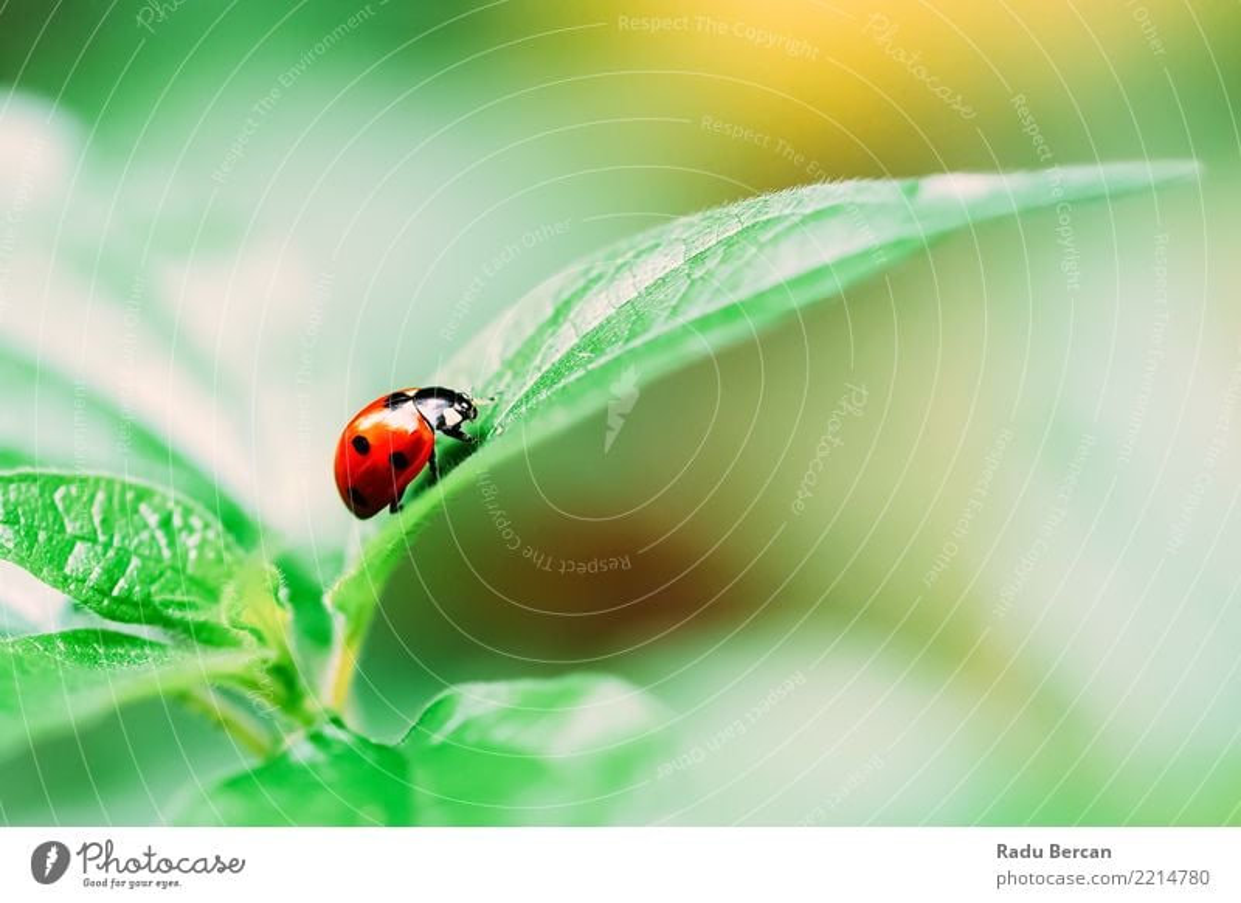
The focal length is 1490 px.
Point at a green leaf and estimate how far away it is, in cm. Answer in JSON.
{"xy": [701, 311], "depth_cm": 5.6}
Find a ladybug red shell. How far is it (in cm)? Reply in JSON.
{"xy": [396, 446], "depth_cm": 6.1}
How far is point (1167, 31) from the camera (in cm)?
7.0
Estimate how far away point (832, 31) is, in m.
0.070
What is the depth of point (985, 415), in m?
0.069
